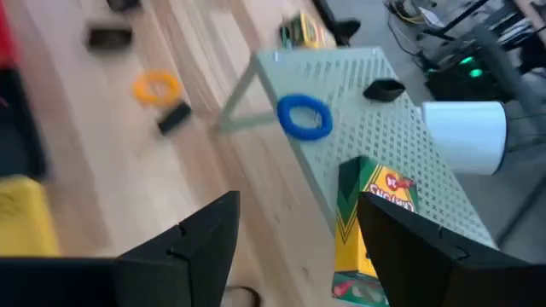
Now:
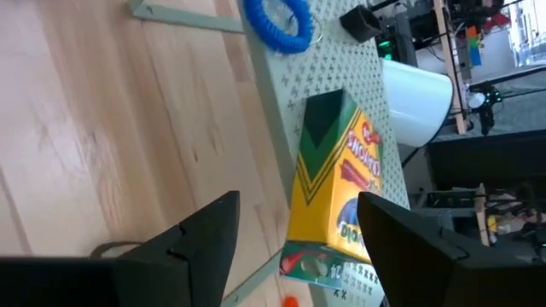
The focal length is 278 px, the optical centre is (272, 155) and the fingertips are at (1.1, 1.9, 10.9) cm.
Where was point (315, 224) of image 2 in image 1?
[350, 257]
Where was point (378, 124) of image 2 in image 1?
[416, 170]
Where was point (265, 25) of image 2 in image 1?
[293, 127]
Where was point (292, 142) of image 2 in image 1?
[331, 200]
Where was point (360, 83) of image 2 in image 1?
[395, 136]
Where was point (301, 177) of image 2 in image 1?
[339, 225]
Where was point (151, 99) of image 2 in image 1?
[239, 182]
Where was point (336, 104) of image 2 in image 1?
[356, 167]
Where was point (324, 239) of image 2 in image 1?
[356, 267]
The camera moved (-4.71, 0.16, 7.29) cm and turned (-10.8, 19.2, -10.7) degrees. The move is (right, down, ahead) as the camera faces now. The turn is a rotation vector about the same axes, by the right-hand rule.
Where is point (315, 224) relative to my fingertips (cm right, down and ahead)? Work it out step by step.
Same point in image 1: (350, 257)
Lens distortion: small
With the camera's turn undone = (350, 257) rotated by (10.8, -19.2, 10.7) degrees = (240, 202)
Shift in x = 240 − 315 = -75 px
Pixels from centre = 240 − 272 = -32 px
Depth = (focal length × move right − pixels from centre × move ahead) ÷ shift = (278 × (-4.71) − (-32) × 7.29) ÷ (-75) = (-1309.38 − (-233.28)) ÷ (-75) = -1076.1 ÷ (-75) = 14.3 cm
Right of the camera = (x − centre x) × depth ÷ focal length = (315 − 272) × 14.3 ÷ 278 = 2.2 cm
Down from the camera = (y − centre y) × depth ÷ focal length = (224 − 155) × 14.3 ÷ 278 = 3.5 cm
Offset = (right, down, depth) − fingertips = (2.2, 3.5, 14.3) − (1.1, 1.9, 10.9) = (1.1, 1.6, 3.4) cm
If I closed now, would that point be between the fingertips? no
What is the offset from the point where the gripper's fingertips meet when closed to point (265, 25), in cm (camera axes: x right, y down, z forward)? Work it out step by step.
Same point in image 1: (293, 127)
Lens distortion: small
With the camera's turn undone = (293, 127) rotated by (10.8, -19.2, 10.7) degrees = (208, 66)
Shift in x = 208 − 265 = -57 px
Pixels from centre = 208 − 272 = -64 px
Depth = (focal length × move right − pixels from centre × move ahead) ÷ shift = (278 × (-4.71) − (-64) × 7.29) ÷ (-57) = (-1309.38 − (-466.56)) ÷ (-57) = -842.82 ÷ (-57) = 14.8 cm
Right of the camera = (x − centre x) × depth ÷ focal length = (265 − 272) × 14.8 ÷ 278 = -0.4 cm
Down from the camera = (y − centre y) × depth ÷ focal length = (25 − 155) × 14.8 ÷ 278 = -6.9 cm
Offset = (right, down, depth) − fingertips = (-0.4, -6.9, 14.8) − (1.1, 1.9, 10.9) = (-1.5, -8.8, 3.9) cm
If I closed now, would that point be between the fingertips? no
